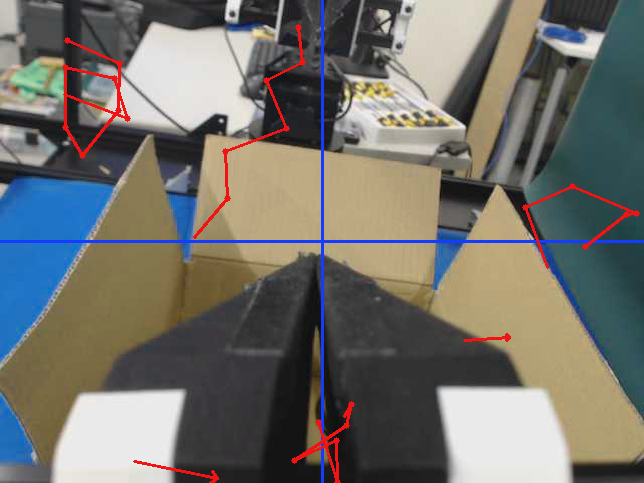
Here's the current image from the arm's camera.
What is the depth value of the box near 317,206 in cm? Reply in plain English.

49.0 cm.

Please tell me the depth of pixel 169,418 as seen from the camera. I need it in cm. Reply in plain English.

The camera is 8.0 cm from pixel 169,418.

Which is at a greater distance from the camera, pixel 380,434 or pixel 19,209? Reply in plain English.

It would be pixel 19,209.

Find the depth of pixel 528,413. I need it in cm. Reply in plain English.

I'd say 8.0 cm.

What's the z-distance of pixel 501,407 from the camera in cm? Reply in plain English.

Pixel 501,407 sits about 8.1 cm away.

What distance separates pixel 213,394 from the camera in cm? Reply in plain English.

Looks like 8.4 cm.

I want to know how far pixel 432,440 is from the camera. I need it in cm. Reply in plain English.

That's 7.9 cm.

